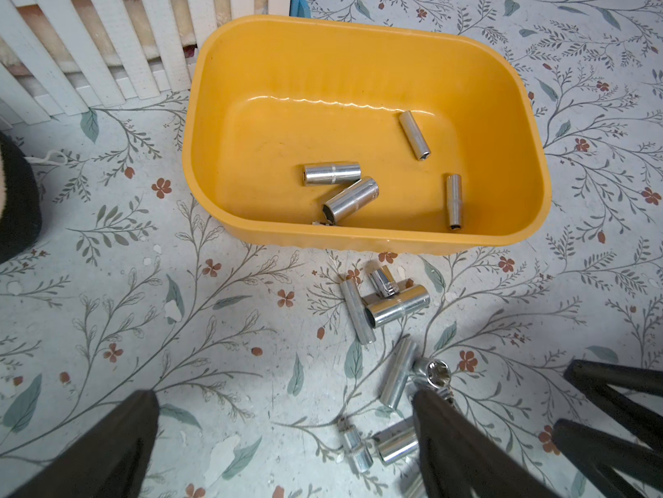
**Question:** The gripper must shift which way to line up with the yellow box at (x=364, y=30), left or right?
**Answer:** Right.

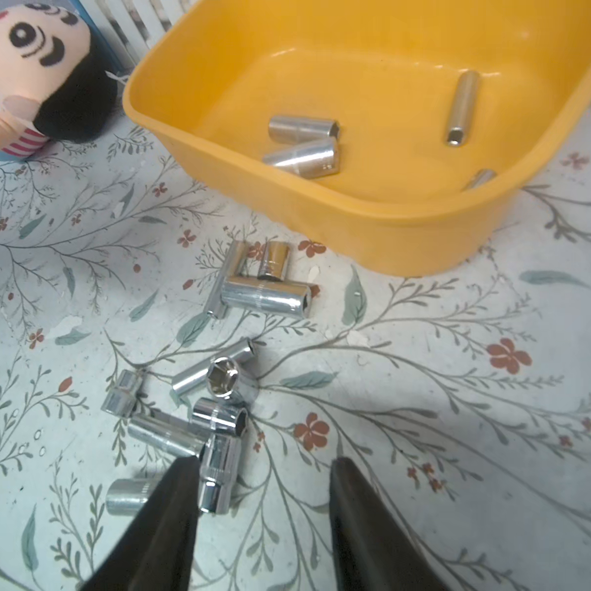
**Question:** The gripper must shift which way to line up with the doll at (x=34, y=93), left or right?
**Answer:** Left.

